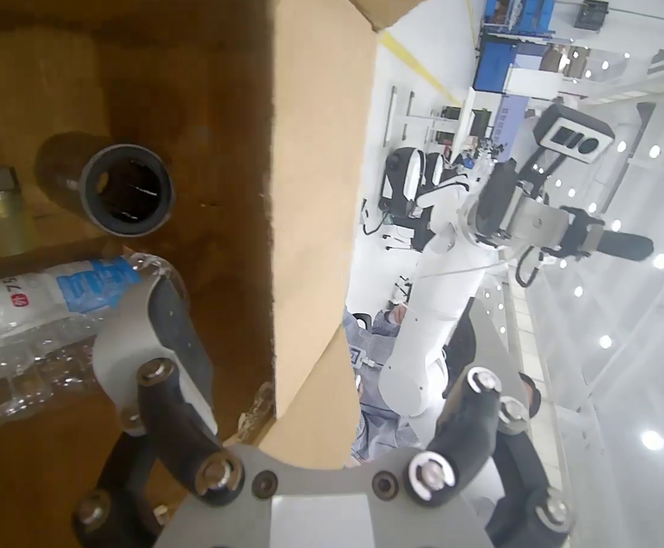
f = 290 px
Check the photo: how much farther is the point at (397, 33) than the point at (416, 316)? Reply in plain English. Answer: Roughly 170.9 cm farther from the camera.
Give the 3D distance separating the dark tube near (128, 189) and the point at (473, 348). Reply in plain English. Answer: Roughly 20.3 cm in a straight line.
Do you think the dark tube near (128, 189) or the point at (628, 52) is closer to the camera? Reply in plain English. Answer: the dark tube near (128, 189)
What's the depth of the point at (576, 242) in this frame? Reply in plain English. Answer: Approximately 26.2 cm.
